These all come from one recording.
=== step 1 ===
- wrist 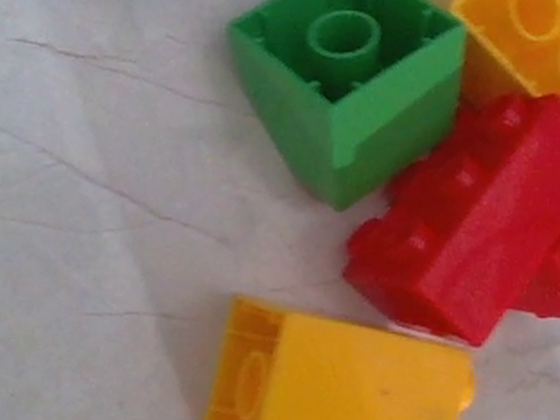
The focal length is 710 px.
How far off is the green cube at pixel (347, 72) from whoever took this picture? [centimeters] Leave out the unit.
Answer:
13.1
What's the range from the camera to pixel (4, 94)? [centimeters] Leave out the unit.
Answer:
13.1
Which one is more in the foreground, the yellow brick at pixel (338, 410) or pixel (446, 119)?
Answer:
yellow brick at pixel (338, 410)
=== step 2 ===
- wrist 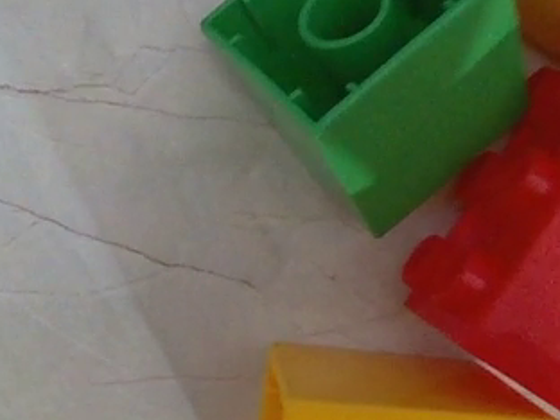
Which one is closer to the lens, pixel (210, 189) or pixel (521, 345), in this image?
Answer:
pixel (521, 345)
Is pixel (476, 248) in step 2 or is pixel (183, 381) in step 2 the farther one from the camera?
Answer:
pixel (183, 381) in step 2
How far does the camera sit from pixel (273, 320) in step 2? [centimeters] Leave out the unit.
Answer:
12.0
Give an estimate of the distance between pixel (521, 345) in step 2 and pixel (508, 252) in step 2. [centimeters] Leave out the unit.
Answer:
1.2
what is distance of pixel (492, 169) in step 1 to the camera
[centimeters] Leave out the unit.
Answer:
13.2
